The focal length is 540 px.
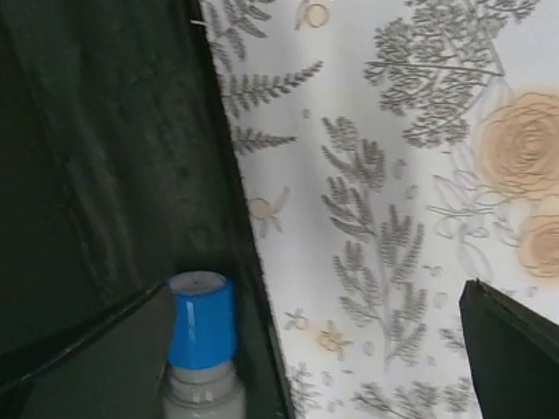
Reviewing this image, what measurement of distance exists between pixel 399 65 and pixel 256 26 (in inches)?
2.00

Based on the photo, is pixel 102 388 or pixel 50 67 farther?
pixel 50 67

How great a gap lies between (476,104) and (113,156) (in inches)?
5.32

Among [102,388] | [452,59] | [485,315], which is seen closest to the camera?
[102,388]

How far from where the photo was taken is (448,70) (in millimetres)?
185

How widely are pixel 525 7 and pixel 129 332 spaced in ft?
0.523

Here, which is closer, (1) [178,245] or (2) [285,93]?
(2) [285,93]

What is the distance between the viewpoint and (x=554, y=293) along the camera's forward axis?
0.207m

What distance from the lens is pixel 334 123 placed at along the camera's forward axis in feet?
0.640

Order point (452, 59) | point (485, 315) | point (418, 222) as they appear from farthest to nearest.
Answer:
point (418, 222)
point (452, 59)
point (485, 315)

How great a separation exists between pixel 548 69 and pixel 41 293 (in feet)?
0.708

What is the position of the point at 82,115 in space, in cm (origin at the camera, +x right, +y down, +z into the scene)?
(-7.2, -3.4, 20.4)

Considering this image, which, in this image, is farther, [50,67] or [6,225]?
[6,225]

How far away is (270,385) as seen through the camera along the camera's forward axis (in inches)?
9.38

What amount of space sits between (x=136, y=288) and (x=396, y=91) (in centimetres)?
13.0

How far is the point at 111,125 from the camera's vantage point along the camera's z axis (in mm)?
205

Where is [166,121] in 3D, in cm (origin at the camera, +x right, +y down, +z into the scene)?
(-4.1, -3.2, 20.3)

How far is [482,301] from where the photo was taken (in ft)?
0.410

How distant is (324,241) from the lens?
0.210m

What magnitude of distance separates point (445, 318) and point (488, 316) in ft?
0.322

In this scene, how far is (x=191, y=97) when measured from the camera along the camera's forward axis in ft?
0.654

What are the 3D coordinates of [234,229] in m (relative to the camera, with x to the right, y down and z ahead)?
(-0.017, 0.008, 0.215)

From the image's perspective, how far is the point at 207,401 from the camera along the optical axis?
21.1cm
